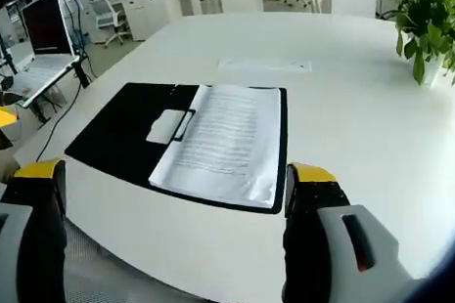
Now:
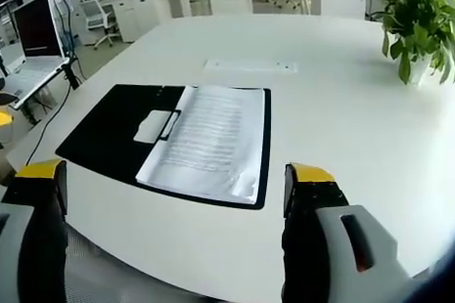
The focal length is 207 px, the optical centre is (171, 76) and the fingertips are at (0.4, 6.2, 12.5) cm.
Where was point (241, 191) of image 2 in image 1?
[258, 195]
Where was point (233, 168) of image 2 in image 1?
[250, 171]
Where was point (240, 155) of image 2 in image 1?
[256, 158]
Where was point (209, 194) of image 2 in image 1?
[225, 197]
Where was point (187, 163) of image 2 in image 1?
[202, 165]
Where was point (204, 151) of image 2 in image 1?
[220, 152]
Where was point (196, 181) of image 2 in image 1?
[211, 184]
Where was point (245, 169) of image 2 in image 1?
[261, 172]
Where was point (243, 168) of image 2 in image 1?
[259, 171]
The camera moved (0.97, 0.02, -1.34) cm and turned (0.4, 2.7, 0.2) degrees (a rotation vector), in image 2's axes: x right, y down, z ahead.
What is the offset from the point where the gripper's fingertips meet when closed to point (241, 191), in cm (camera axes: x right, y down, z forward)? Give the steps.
In image 1: (258, 195)
Lens distortion: too large to triangulate
Depth ≈ 27.2 cm
Right of the camera ≈ 10.8 cm
Down from the camera ≈ 17.7 cm
From the fingertips = (right, down, depth) − fingertips = (10.8, 17.7, 27.2) − (0.4, 6.2, 12.5) = (10.4, 11.5, 14.7) cm
Between the fingers? no
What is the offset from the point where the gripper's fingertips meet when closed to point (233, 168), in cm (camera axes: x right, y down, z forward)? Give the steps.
In image 1: (250, 171)
Lens distortion: too large to triangulate
Depth ≈ 31.7 cm
Right of the camera ≈ 10.5 cm
Down from the camera ≈ 15.6 cm
From the fingertips = (right, down, depth) − fingertips = (10.5, 15.6, 31.7) − (0.4, 6.2, 12.5) = (10.1, 9.4, 19.2) cm
Between the fingers? no
